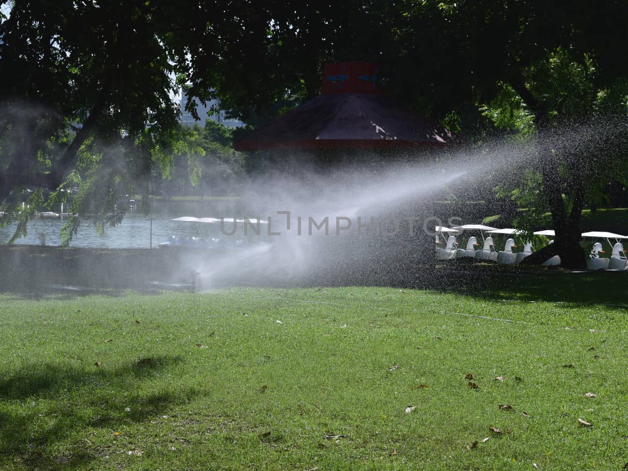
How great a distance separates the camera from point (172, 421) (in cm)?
630

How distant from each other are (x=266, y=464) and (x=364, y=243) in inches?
579

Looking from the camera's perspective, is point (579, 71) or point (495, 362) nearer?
point (495, 362)

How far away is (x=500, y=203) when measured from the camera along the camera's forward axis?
58818 millimetres

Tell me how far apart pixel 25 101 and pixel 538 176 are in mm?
18831

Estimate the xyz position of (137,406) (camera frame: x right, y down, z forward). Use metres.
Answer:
(-1.49, 1.44, 6.70)

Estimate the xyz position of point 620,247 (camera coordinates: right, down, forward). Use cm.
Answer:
(1198, 49, 3034)

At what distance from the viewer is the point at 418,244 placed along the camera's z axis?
66.6ft

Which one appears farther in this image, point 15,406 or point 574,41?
point 574,41

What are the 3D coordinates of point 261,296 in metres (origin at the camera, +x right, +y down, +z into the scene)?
(-0.99, 1.14, 14.73)

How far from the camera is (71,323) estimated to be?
11083 mm

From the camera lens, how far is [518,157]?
107 ft

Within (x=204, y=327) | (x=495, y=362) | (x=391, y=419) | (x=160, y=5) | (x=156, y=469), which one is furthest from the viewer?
(x=160, y=5)

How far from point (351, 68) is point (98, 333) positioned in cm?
1272

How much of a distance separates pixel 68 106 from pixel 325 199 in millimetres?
8079

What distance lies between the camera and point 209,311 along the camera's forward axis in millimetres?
12417

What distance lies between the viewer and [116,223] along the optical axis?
30876 millimetres

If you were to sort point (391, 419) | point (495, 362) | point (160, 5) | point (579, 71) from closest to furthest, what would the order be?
1. point (391, 419)
2. point (495, 362)
3. point (160, 5)
4. point (579, 71)

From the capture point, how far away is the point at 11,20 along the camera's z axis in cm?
1927

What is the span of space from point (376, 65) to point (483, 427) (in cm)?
1589

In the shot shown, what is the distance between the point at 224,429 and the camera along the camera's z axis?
6.11 m

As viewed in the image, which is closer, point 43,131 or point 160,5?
point 160,5

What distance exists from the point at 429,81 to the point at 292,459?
15785 mm
